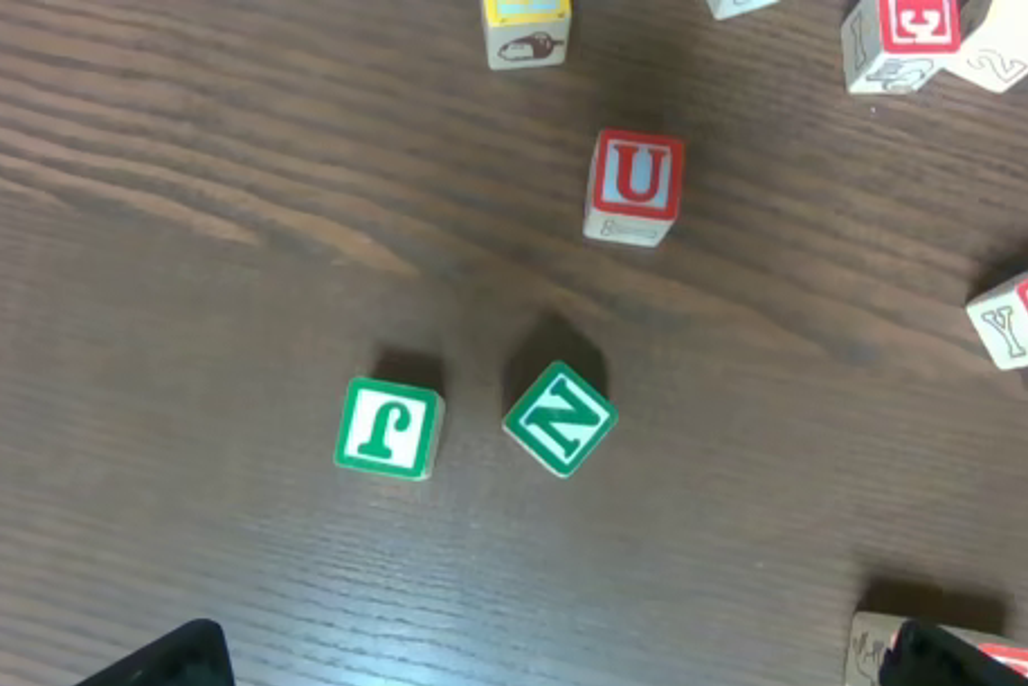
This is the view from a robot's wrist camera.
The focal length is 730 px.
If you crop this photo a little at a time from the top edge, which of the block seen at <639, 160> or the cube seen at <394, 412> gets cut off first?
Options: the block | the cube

the block

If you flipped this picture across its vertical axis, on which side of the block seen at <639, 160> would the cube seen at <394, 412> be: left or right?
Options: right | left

right

